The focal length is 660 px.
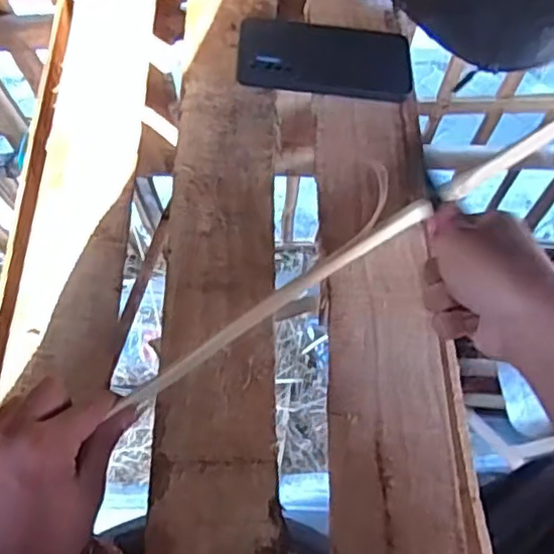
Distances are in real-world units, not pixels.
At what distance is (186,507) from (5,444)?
4.90 inches

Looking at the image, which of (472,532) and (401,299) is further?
(401,299)

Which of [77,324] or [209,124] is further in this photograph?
[209,124]

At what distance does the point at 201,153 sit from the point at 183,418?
0.233 metres

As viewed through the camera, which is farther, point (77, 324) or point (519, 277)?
point (77, 324)

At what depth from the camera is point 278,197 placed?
101.1 cm

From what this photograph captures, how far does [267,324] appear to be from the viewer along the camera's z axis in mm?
488

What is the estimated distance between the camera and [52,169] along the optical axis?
555 millimetres

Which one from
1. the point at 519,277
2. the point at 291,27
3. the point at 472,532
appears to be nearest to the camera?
the point at 519,277

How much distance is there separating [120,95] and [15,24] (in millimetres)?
295

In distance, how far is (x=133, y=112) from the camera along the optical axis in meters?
0.590

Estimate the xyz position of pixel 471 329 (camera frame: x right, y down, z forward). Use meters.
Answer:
(0.119, 0.032, 0.409)

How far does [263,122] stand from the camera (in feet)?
1.909

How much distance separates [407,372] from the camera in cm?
47.8

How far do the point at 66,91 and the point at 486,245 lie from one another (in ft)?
1.315

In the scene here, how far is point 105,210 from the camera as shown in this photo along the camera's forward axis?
53.7 cm

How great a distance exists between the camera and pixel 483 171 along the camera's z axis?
21.40 inches

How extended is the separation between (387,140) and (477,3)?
13.5 centimetres

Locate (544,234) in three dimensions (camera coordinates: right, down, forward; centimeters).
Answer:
(56.1, -8.9, 141.6)

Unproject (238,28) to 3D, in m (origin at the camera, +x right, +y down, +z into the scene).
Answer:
(-0.037, -0.235, 0.632)

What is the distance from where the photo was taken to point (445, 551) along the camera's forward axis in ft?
1.355

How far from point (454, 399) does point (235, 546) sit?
0.646 feet

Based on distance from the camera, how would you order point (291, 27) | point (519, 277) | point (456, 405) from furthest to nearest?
point (291, 27), point (456, 405), point (519, 277)
